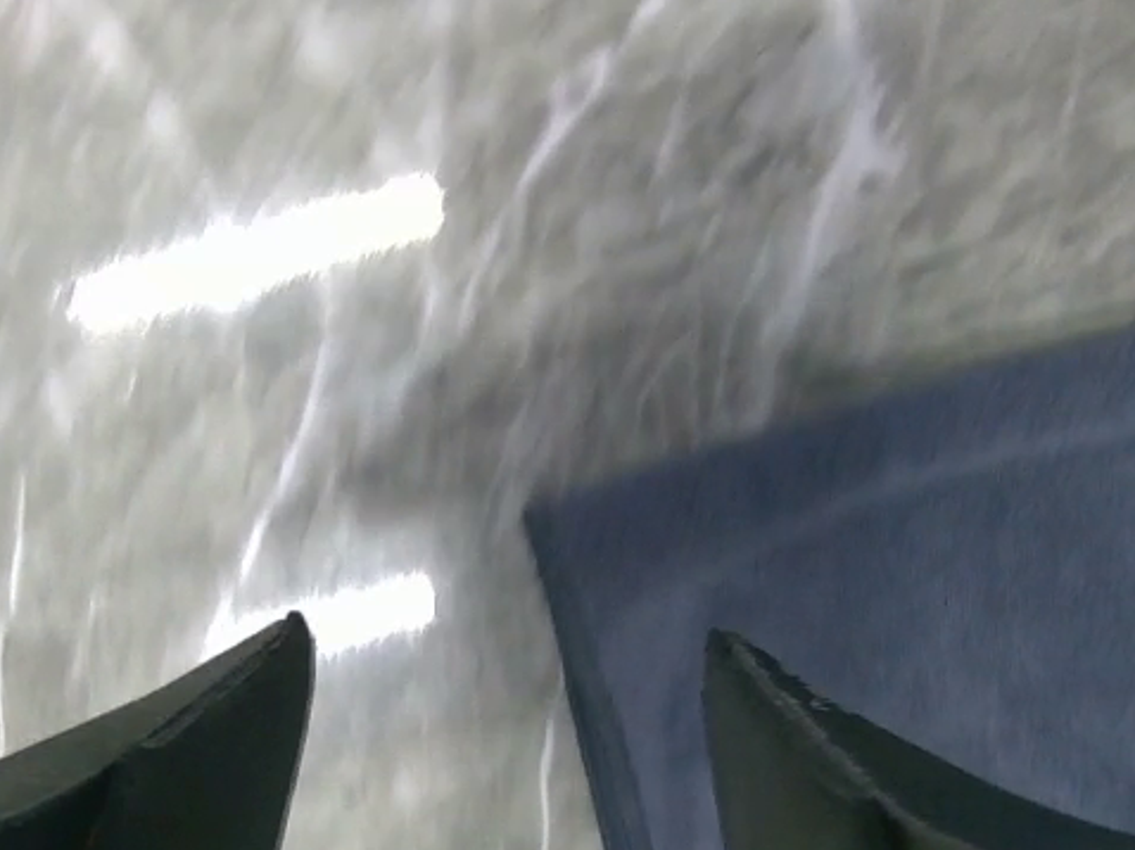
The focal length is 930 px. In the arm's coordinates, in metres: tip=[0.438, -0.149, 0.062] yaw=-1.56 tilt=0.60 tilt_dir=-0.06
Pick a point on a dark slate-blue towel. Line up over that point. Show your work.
Dark slate-blue towel: pixel (1034, 563)
Going straight down, the gripper lands at: (504, 553)
Offset right in the image ~ 0.115 m
Offset up in the image ~ -0.002 m
Image right, in the arm's axes = (cos(yaw), sin(yaw)) = (cos(-1.56), sin(-1.56)) = (0.011, -1.000)
Image up, in the arm's axes = (-sin(yaw), cos(yaw)) = (1.000, 0.011)
Move = offset right * image right + offset up * image up = 0.115 * (0.011, -1.000) + (-0.002) * (1.000, 0.011) = (-0.001, -0.115) m
New position = tip + move = (0.438, -0.149) + (-0.001, -0.115) = (0.437, -0.264) m
Length of the move = sqrt((-0.001)**2 + (-0.115)**2) = 0.115 m
Lined up before the move (within 0.02 m)? 0.115 >= 0.02, so no
